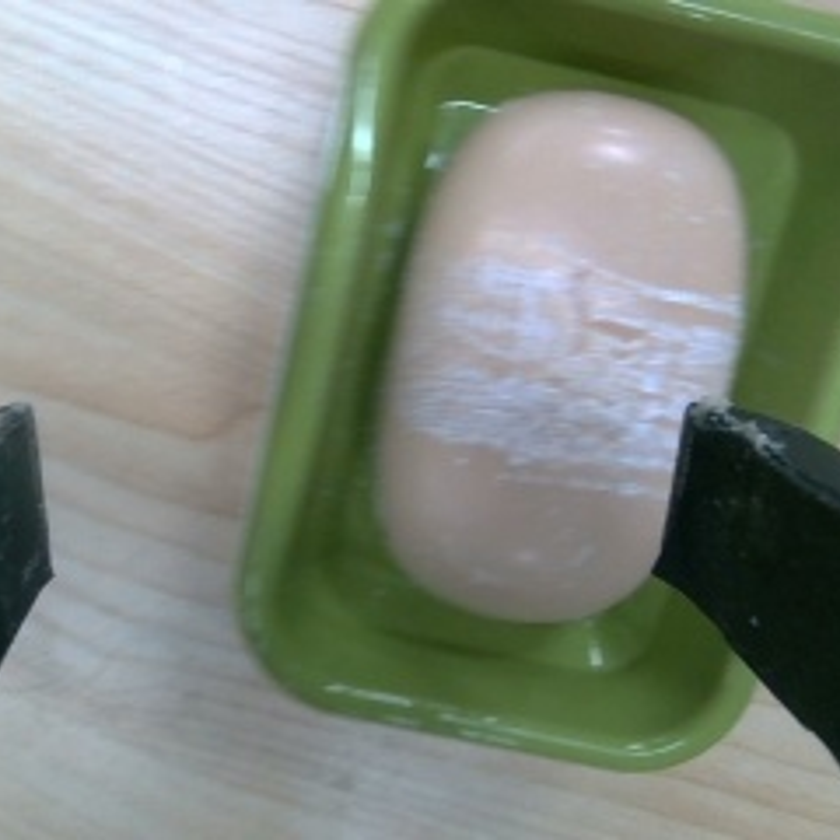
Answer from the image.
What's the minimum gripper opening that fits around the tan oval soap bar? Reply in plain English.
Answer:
Probably around 55 millimeters.
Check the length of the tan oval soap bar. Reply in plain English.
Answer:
I make the tan oval soap bar about 85 millimeters.
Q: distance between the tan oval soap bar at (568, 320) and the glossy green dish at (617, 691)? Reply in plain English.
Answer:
I'd say 68 millimeters.
